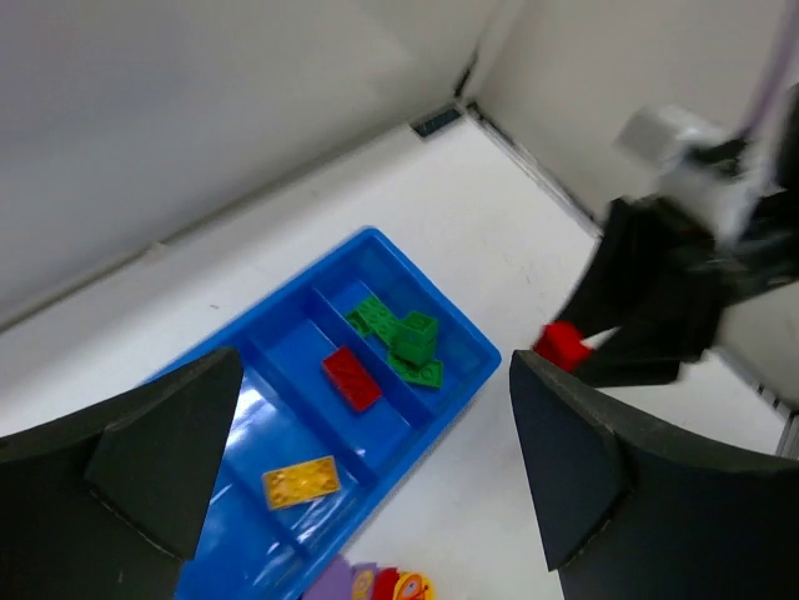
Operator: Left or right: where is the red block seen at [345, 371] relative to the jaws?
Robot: Left.
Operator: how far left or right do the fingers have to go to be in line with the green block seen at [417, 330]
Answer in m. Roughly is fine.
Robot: Right: 0.03 m.
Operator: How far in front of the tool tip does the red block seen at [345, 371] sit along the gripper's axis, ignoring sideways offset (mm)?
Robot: 182 mm.
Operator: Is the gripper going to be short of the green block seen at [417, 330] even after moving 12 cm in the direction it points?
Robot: Yep.
